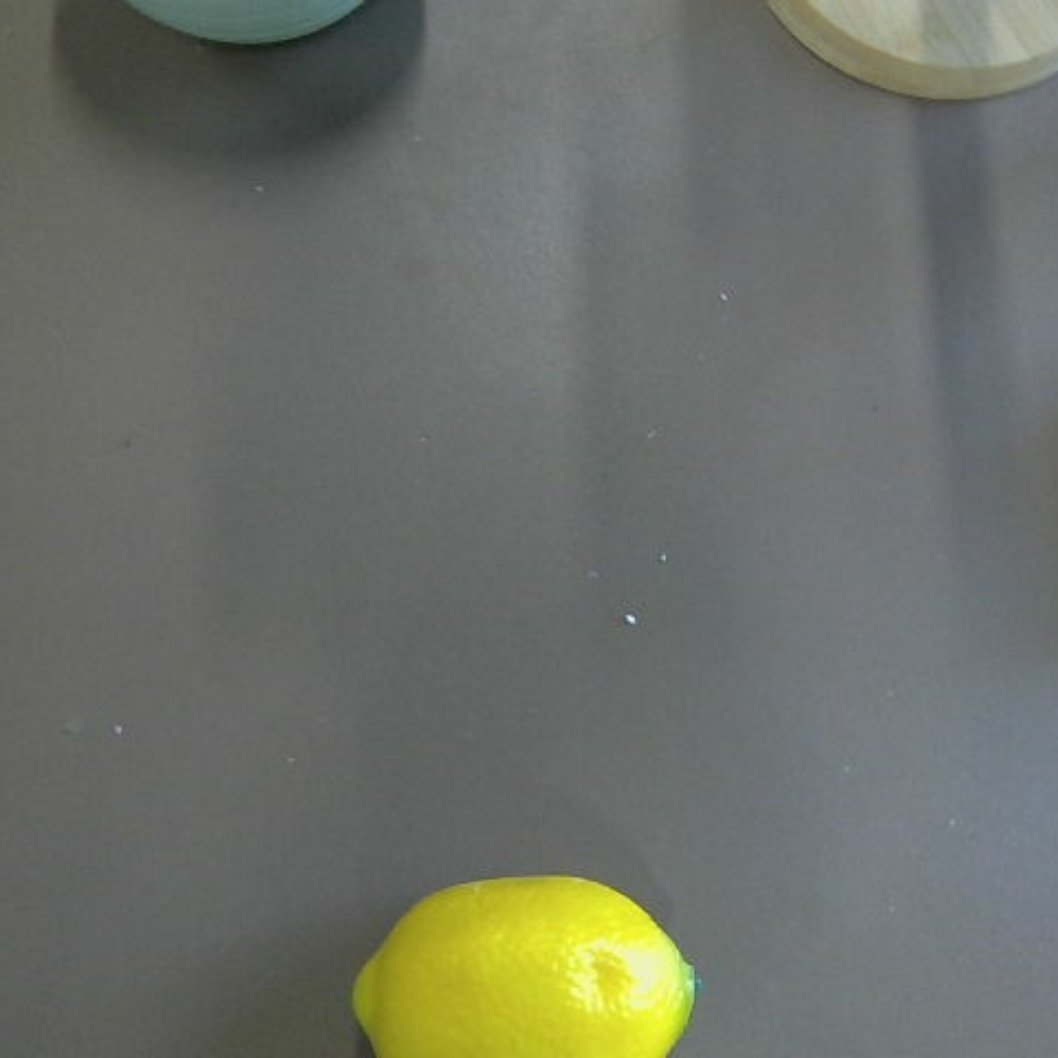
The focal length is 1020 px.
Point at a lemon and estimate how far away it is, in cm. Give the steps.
Pixel: (501, 968)
Endpoints: (364, 967), (688, 967)
Apparent size = 688 - 364 = 324 px
Real size ≈ 8.9 cm
Distance from the camera = focal length * real size / apparent size = 1020 * 8.9 / 324 = 28.0 cm
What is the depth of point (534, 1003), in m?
0.257
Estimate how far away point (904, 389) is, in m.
0.357
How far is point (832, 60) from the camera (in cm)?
38.0
